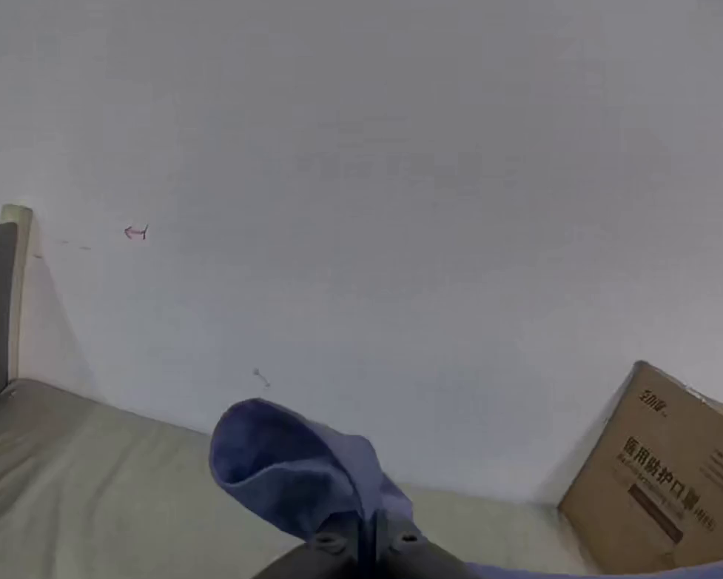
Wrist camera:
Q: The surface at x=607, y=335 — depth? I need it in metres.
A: It's roughly 0.945 m from the lens.
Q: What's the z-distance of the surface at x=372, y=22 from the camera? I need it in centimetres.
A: Depth: 72.6 cm.
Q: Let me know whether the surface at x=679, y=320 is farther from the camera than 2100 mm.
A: no
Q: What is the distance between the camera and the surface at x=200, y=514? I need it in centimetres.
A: Roughly 61.3 cm.
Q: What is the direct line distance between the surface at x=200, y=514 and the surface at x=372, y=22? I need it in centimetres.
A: Approximately 95.6 cm.
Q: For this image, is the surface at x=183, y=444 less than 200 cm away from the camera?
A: yes
